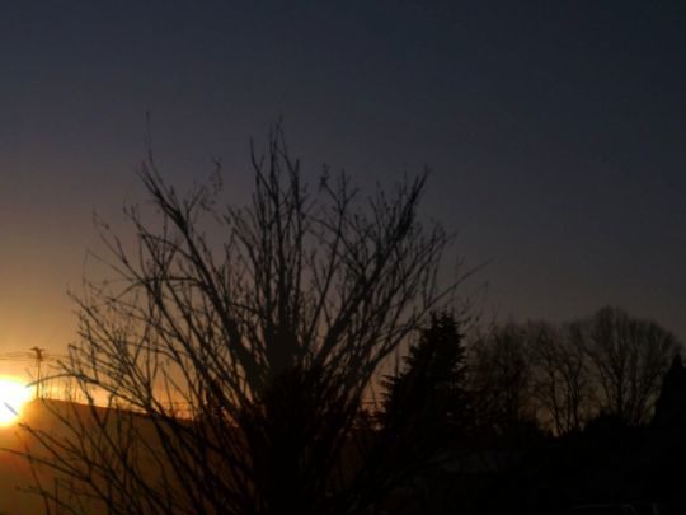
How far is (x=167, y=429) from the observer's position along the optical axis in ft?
27.7

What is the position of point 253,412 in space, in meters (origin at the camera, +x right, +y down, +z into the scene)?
(-0.70, 1.21, 8.01)

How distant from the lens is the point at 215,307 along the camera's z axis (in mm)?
8085

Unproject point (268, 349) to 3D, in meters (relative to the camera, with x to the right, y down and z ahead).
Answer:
(-0.58, 0.72, 8.05)

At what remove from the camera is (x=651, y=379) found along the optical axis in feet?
249

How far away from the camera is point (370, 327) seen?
8.23 metres

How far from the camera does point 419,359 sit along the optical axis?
849 cm

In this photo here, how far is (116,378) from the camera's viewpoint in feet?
26.9

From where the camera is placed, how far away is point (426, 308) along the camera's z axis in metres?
8.48

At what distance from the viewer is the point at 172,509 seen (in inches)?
327

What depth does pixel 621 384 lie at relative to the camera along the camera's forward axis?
75.2 m

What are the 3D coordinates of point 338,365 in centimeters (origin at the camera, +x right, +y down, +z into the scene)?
(-3, 86, 813)
